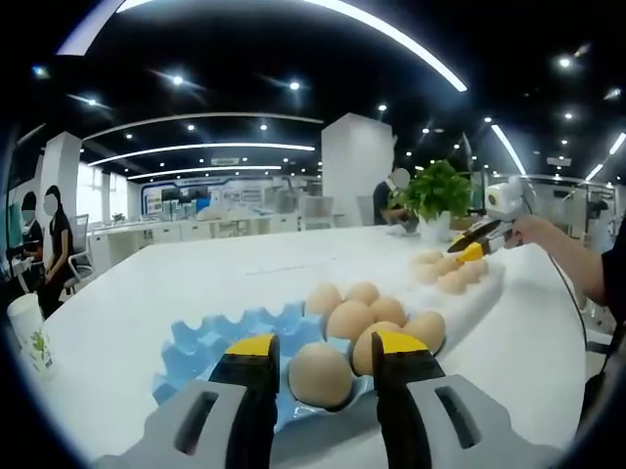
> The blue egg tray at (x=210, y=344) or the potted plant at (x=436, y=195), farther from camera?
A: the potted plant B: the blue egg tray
A
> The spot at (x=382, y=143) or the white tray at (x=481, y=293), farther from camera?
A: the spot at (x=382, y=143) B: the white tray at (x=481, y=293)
A
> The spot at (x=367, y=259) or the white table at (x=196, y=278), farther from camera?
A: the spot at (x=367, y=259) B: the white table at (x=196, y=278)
A
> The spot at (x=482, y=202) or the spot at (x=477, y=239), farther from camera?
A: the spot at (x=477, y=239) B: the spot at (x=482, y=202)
B
